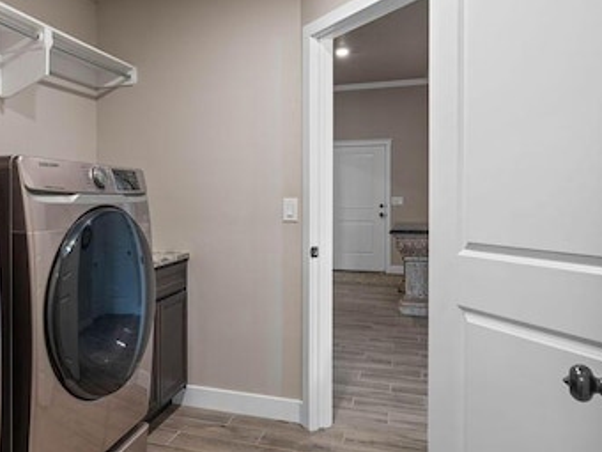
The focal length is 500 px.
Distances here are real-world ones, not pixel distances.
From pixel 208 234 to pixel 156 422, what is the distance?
42.7 inches

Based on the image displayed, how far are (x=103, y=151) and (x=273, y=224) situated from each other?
1.20m

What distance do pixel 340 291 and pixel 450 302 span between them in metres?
4.69

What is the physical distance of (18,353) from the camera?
1.26 m

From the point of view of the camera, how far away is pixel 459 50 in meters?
1.77

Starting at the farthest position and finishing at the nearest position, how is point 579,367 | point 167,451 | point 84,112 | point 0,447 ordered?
point 84,112, point 167,451, point 0,447, point 579,367

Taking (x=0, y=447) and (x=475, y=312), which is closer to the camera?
(x=0, y=447)

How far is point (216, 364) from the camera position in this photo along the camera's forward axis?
9.66ft

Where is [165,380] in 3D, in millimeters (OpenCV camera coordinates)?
(-752, 841, 2679)

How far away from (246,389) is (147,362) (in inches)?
44.8

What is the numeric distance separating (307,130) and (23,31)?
4.72 ft

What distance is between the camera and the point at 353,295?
20.9ft

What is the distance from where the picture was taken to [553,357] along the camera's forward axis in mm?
1540

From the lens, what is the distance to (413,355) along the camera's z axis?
4.18 meters

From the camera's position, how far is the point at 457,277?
5.98 ft

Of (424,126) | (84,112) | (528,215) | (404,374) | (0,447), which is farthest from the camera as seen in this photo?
(424,126)

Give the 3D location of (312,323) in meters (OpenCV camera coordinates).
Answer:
(0.04, 0.51, 2.72)

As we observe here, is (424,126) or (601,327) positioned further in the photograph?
(424,126)

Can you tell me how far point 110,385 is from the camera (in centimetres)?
161

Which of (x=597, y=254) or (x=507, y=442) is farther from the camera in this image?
(x=507, y=442)

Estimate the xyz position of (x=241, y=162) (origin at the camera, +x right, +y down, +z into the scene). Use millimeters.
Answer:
(-358, -371, 2863)

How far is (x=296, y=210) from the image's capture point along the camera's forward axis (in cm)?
278

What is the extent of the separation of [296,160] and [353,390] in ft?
5.20
